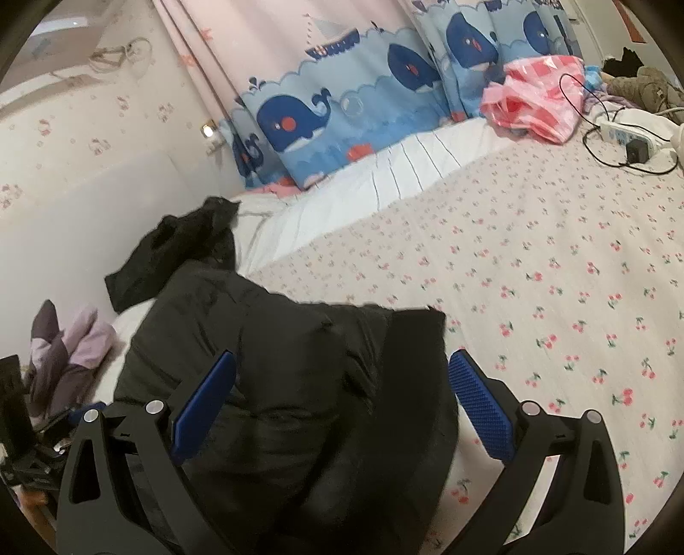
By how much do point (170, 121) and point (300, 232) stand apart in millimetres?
1157

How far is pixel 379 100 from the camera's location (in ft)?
2.563

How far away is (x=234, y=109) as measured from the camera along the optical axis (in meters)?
0.863

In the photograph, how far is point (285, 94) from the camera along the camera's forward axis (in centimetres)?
78.3

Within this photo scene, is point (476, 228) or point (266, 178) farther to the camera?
point (266, 178)

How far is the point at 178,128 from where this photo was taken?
105.9 cm

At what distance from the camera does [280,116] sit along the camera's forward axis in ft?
2.739

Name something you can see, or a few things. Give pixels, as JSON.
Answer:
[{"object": "pink checked bag", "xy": [539, 98]}, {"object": "jacket", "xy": [274, 384]}]

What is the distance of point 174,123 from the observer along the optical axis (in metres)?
1.041

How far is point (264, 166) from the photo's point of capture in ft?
3.366

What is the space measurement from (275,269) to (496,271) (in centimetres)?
48.1

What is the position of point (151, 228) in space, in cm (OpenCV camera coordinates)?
(-87.0, -23.7, 97.0)

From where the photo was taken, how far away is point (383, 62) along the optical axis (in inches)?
27.07

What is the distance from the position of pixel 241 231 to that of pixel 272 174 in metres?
0.343

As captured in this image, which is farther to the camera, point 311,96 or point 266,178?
point 266,178

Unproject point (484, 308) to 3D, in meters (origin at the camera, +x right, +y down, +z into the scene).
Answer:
(0.129, 0.025, 0.209)

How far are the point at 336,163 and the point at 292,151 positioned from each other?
0.582 ft

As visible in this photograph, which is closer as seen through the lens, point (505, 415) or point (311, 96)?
point (505, 415)
